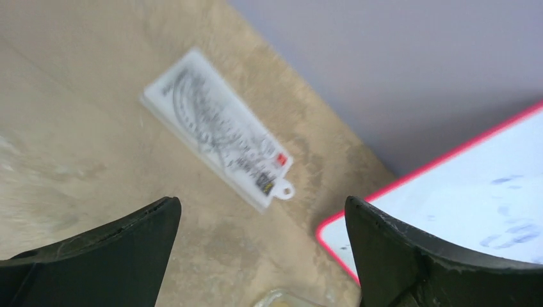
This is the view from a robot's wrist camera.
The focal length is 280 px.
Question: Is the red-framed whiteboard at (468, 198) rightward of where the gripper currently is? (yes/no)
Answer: yes

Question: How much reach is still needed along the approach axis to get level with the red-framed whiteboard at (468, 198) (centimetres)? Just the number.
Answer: 9.3

